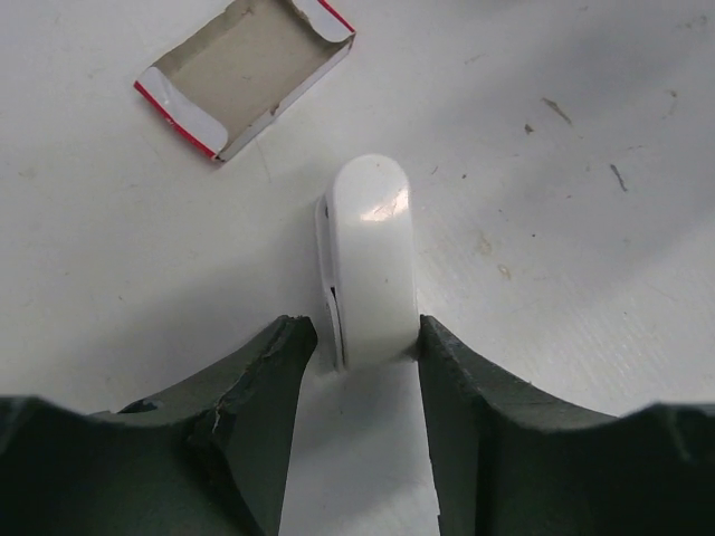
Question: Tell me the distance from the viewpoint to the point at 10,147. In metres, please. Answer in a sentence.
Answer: The camera is separated from the point at 10,147 by 0.148 metres.

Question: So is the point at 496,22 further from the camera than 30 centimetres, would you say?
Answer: no

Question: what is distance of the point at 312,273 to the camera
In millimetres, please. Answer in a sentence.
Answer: Along the camera's viewing axis, the point at 312,273 is 157 millimetres out.

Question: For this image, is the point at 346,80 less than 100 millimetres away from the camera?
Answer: no

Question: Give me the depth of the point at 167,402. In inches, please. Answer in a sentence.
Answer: The point at 167,402 has a depth from the camera of 3.0 inches.

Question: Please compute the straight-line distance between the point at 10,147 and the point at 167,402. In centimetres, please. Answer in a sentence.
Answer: The straight-line distance between the point at 10,147 and the point at 167,402 is 13.0 centimetres.

